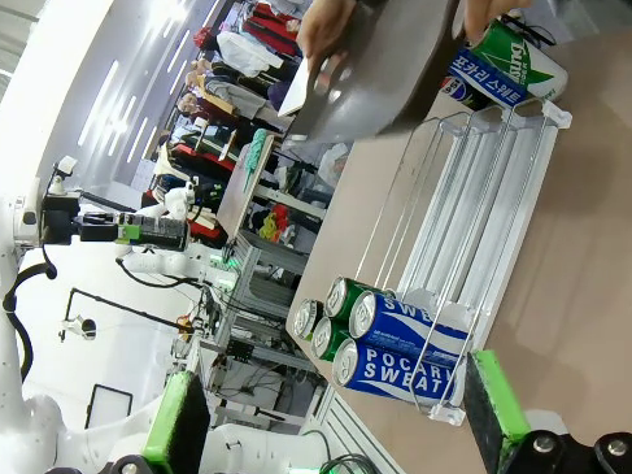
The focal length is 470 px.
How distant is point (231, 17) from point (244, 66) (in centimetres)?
157.2

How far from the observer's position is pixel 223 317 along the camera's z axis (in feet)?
8.481

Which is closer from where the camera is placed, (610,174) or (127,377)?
(610,174)

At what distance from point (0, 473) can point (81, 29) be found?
11.981 ft

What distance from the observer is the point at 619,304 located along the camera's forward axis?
1.138 feet

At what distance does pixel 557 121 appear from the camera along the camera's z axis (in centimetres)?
48.0

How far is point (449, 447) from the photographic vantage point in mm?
480

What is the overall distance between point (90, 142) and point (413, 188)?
4.442 m

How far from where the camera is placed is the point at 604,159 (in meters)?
0.414

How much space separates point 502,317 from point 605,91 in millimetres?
280

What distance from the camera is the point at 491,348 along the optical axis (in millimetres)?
481

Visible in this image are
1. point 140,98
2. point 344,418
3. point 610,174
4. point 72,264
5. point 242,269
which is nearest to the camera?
point 610,174

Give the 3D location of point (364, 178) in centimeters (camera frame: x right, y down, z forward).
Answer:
(10.2, -12.5, 100.3)

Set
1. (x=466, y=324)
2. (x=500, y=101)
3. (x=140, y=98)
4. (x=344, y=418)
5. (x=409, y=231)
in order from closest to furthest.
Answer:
(x=466, y=324)
(x=500, y=101)
(x=409, y=231)
(x=344, y=418)
(x=140, y=98)

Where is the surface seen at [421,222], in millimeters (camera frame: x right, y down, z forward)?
(162, -22, 719)

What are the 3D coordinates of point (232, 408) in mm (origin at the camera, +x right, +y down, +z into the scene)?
(-601, 1201, 3157)

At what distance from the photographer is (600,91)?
1.457 feet

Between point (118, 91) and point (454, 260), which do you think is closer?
point (454, 260)

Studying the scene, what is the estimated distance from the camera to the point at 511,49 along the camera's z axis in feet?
1.545

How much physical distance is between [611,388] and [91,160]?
500.3cm

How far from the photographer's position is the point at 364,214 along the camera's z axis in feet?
3.059

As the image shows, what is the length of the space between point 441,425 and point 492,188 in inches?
11.75

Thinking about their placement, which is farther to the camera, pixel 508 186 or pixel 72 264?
pixel 72 264
